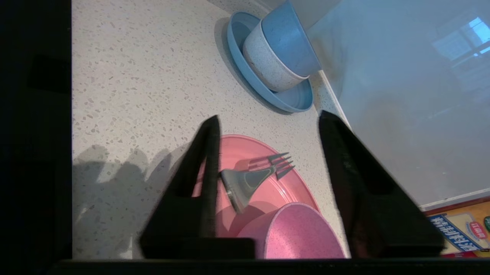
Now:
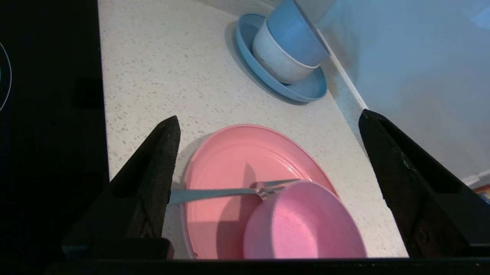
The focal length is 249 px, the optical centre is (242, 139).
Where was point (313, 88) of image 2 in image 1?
[299, 98]
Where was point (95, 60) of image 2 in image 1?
[63, 42]
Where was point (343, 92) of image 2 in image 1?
[326, 105]
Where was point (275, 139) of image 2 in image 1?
[262, 152]
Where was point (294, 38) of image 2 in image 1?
[289, 46]
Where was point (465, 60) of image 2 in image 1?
[444, 89]
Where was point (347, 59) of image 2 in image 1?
[332, 71]
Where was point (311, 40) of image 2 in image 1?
[307, 50]
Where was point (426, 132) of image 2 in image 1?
[402, 153]
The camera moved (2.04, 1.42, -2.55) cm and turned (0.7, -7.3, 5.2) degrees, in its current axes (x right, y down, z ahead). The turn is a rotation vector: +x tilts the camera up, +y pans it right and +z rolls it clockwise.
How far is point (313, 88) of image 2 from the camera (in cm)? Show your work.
Same point in image 1: (299, 98)
Lens distortion: small
With the camera's turn undone = (299, 98) rotated by (-0.7, 7.3, -5.2) degrees = (329, 93)
Disparity in x = 329 - 313 = 16 px
Pixels from centre = 329 - 242 = 87 px
Depth = (focal length · move right - pixels from centre · move ahead) / disparity = (249 · 2.04 - 87 · (-2.55)) / 16 = (507.96 - (-221.85)) / 16 = 729.81 / 16 = 45.6 cm
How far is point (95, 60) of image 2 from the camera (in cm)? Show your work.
Same point in image 1: (63, 42)
Lens distortion: small
With the camera's turn undone = (63, 42) rotated by (-0.7, 7.3, -5.2) degrees = (101, 67)
Disparity in y = 67 - 60 = 7 px, too small to triangulate
Depth by eye ≈ 24.4 cm
